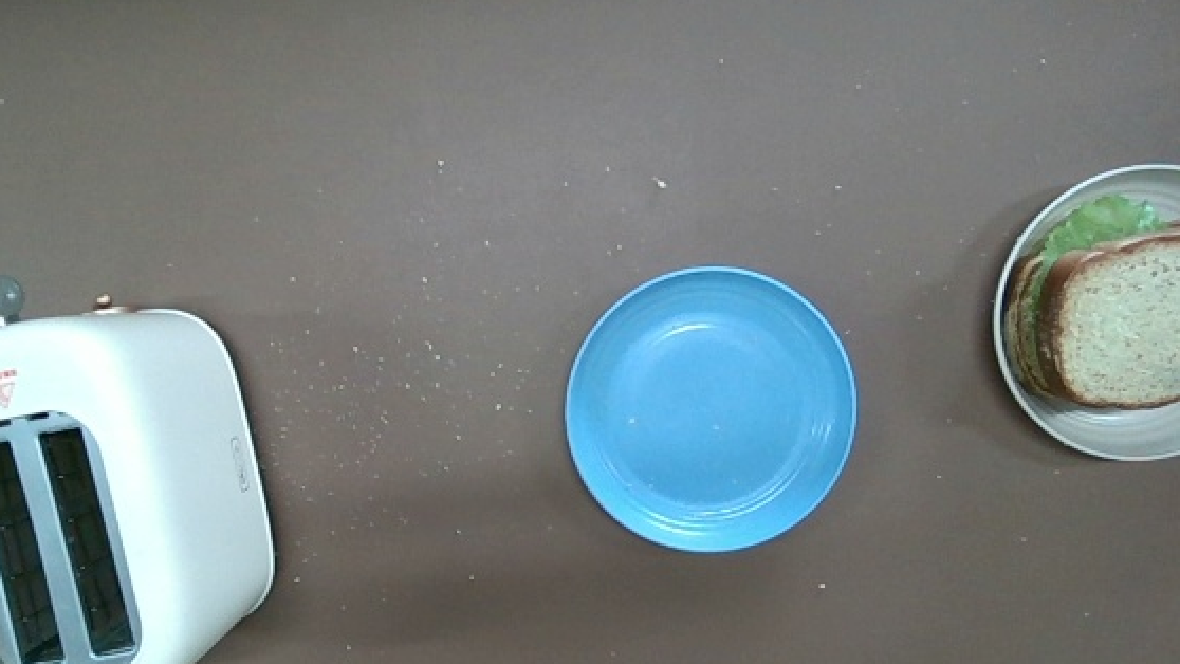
Would moving the toaster rightward in the camera view bring it horizontally closer to the sandwich?
=> yes
Which way would a fan aimed from the sandwich at the toaster push the air, right or left as seen by the camera?
=> left
